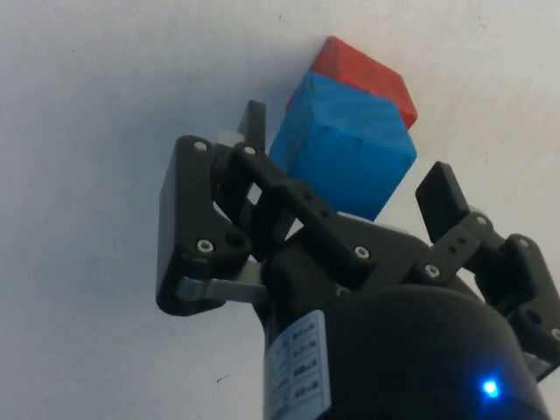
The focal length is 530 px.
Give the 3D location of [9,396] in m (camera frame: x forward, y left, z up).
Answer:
(0.504, 0.256, -0.167)

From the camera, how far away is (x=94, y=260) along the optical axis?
394mm

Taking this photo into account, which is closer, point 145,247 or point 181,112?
point 181,112

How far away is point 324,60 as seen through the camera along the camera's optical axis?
0.940 ft

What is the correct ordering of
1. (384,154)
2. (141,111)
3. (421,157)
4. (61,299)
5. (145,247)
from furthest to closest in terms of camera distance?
(61,299), (145,247), (421,157), (141,111), (384,154)

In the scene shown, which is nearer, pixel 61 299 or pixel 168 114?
pixel 168 114

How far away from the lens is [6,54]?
0.293m

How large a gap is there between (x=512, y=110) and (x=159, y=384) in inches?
14.93

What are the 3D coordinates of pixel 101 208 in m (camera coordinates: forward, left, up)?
(0.364, 0.123, 0.007)

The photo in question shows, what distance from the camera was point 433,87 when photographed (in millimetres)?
317

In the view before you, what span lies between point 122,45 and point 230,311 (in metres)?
0.228

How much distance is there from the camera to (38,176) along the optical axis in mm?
345

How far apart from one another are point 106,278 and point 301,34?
23.6cm

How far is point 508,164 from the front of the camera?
13.96 inches

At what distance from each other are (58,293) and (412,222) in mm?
275

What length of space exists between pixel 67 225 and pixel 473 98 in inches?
11.01

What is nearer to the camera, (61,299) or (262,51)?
(262,51)

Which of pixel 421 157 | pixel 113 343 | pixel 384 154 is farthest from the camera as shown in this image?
pixel 113 343

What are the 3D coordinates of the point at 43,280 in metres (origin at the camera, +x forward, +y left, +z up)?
(0.406, 0.180, -0.046)

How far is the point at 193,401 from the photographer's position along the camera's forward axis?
20.48 inches

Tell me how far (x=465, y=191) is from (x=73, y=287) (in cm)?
29.8

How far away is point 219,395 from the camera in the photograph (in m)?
0.515

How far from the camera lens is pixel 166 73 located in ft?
0.997
